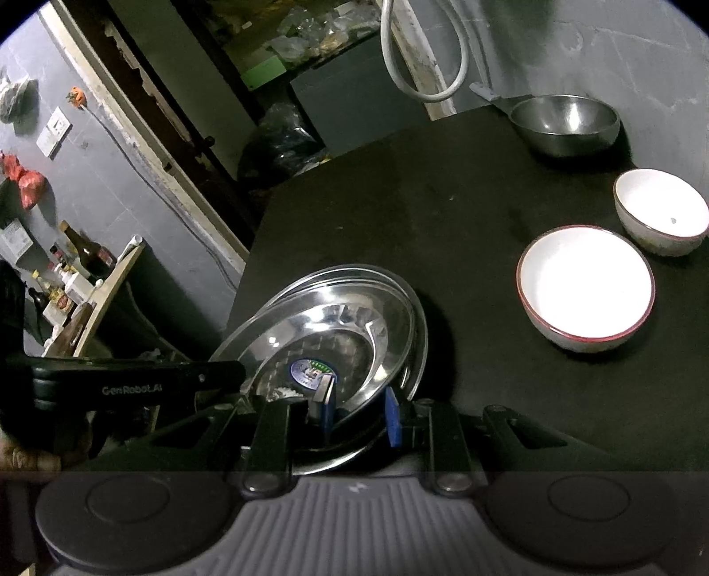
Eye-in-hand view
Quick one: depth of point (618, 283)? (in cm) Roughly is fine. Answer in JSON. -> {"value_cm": 15}
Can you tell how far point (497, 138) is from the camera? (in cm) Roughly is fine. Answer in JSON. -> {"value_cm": 36}
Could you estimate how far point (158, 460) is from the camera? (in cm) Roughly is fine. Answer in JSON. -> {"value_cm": 6}
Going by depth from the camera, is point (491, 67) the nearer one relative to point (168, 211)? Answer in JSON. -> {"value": true}
